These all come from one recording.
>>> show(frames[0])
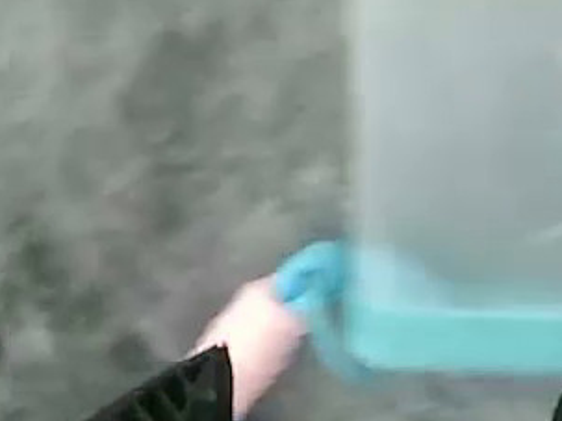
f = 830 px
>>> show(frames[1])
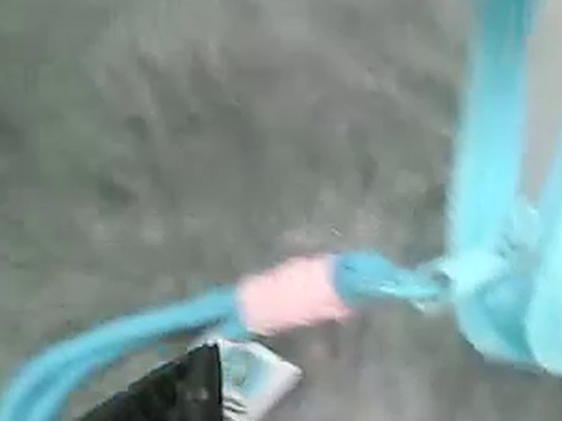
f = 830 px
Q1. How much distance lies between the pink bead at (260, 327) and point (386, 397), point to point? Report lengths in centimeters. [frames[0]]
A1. Around 2.7 cm.

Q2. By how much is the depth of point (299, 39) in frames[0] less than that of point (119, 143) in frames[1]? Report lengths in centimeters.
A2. 9.2 cm.

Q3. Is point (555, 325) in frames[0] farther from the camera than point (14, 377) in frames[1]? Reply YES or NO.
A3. NO.

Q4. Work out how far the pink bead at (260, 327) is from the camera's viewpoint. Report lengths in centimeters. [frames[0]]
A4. Around 15.5 cm.

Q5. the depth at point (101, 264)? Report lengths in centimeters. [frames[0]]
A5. Around 16.8 cm.

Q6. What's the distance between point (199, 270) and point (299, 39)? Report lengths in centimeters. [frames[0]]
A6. Around 4.8 cm.

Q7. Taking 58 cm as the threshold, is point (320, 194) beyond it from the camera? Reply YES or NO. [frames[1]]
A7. NO.

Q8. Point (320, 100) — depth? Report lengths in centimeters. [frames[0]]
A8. Around 15.2 cm.

